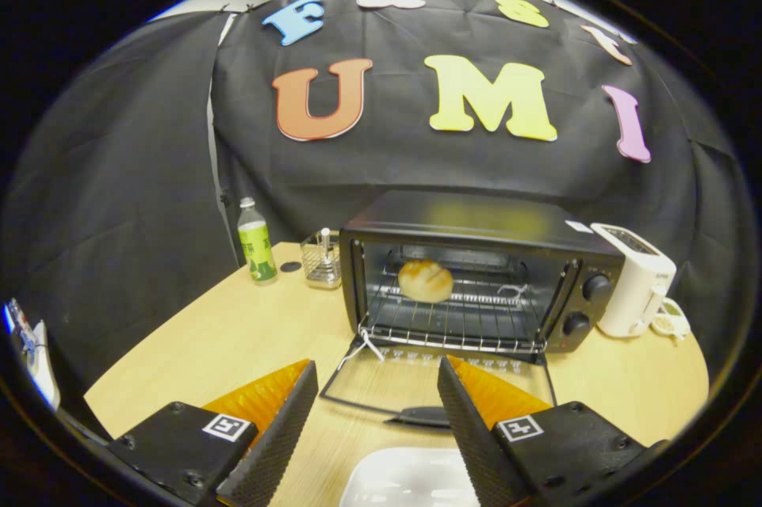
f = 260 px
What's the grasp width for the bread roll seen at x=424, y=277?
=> 7.0 centimetres
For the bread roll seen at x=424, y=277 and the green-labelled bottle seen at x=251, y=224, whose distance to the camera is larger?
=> the green-labelled bottle
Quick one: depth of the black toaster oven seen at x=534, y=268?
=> 34.7 centimetres
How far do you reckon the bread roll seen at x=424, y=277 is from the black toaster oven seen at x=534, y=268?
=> 17.9 centimetres
